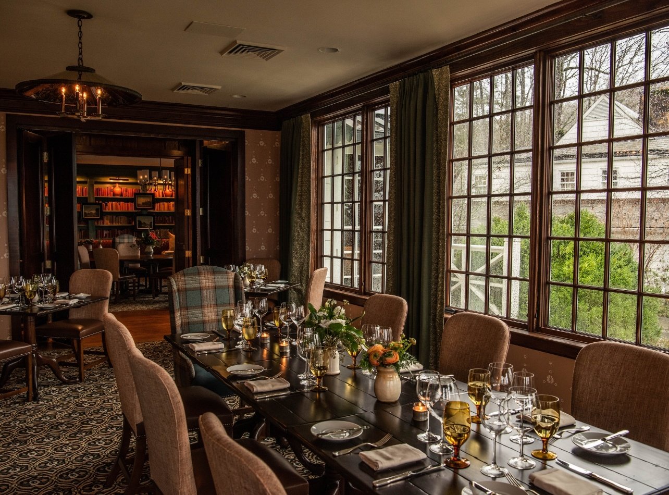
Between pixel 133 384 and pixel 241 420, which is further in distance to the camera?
pixel 241 420

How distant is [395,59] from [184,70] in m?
2.03

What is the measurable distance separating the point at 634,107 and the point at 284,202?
463 centimetres

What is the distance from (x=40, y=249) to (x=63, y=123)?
1.54 meters

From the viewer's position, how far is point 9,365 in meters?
4.76

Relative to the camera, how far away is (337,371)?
258 cm

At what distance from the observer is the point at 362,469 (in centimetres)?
159

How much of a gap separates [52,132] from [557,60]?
565 cm

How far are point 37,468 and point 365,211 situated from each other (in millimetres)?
3600

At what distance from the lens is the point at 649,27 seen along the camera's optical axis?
3119 mm

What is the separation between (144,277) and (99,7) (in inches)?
359

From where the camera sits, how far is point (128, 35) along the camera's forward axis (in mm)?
4277

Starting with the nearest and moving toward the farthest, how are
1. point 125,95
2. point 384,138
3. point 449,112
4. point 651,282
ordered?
point 651,282
point 125,95
point 449,112
point 384,138

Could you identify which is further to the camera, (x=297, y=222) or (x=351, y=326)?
(x=297, y=222)

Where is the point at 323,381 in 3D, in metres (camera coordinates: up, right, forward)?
(-0.60, -0.05, 2.47)

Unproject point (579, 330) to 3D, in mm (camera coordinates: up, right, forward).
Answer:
(-532, 1569, 3549)

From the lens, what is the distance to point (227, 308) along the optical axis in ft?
13.0

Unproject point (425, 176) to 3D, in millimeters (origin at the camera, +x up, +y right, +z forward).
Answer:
(577, 743, 4531)

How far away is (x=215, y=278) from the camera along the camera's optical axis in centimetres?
402

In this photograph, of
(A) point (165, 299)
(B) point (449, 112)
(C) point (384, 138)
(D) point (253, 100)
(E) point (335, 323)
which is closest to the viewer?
(E) point (335, 323)

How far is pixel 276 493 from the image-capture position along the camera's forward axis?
1039 millimetres

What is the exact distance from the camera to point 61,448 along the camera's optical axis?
3.55 m

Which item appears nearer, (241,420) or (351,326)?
(351,326)
